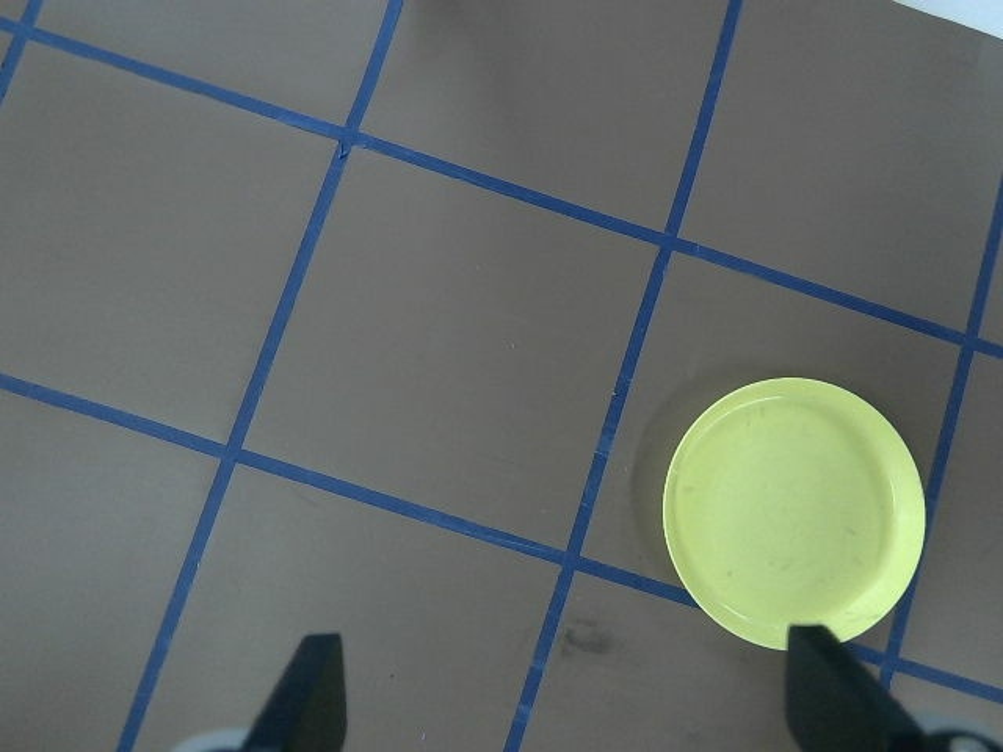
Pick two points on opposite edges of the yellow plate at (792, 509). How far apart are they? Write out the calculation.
Physical size ≈ 18.3 cm
Edges: (664, 528), (922, 494)
Size in the image = √((922 − 664)² + (528 − 494)²) = 260 px
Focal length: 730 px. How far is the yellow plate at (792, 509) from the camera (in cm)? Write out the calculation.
Depth = focal length × physical size ÷ size in the image = 730 × 18.3 ÷ 260 = 51.4 cm
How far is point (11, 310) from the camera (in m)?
0.493
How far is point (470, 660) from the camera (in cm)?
49.1
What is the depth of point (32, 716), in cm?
47.2
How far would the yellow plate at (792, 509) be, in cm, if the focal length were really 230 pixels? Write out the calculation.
Depth = focal length × physical size ÷ size in the image = 230 × 18.3 ÷ 260 = 16.2 cm
